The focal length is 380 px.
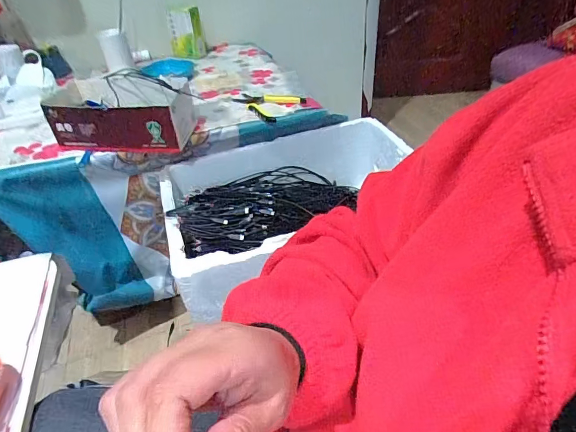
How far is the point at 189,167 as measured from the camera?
0.815m

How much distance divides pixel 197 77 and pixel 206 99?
0.508 ft

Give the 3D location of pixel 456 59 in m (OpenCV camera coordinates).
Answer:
(0.817, -0.759, 1.852)

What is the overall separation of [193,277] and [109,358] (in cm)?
55.1

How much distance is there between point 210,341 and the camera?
19.6 centimetres

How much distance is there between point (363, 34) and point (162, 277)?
3.997 feet

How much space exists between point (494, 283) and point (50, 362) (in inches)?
43.25

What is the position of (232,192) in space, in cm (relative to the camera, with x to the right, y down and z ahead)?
(-10.5, -4.6, 72.8)

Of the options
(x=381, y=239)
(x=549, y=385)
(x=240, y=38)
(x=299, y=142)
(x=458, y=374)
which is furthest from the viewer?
(x=240, y=38)

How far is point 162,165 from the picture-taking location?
0.805 meters

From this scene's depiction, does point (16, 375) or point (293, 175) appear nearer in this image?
point (16, 375)

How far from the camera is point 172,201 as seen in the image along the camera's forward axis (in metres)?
0.734

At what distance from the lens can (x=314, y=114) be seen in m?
0.835

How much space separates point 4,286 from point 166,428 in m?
0.469

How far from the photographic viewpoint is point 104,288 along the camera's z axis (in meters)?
0.883

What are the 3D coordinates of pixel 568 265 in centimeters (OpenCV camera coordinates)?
(11.5, 2.0, 15.6)

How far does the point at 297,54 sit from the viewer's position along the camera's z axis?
1.350 meters

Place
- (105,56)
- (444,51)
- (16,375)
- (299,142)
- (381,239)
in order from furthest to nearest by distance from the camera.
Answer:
1. (444,51)
2. (105,56)
3. (299,142)
4. (16,375)
5. (381,239)

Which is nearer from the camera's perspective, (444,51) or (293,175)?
(293,175)

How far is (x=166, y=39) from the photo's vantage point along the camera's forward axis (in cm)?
110.9

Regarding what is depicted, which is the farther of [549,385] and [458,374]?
[458,374]

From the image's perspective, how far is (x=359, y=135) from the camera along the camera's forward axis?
2.903 ft

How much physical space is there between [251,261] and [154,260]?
1.432 ft
